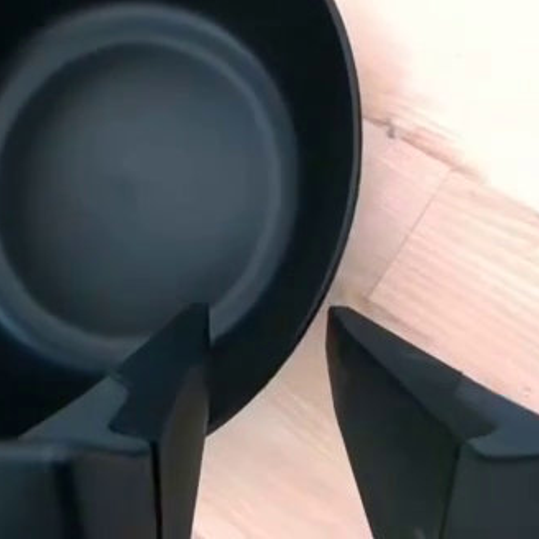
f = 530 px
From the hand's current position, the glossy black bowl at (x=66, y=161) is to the left.
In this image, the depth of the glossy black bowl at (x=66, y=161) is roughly nineteen centimetres.
